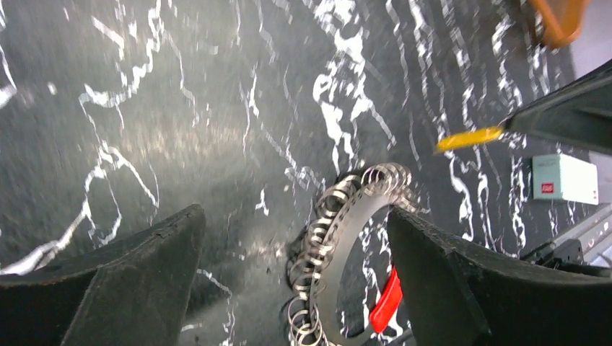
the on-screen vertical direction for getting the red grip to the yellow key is up
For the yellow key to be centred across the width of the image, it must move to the left.
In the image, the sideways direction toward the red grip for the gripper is right.
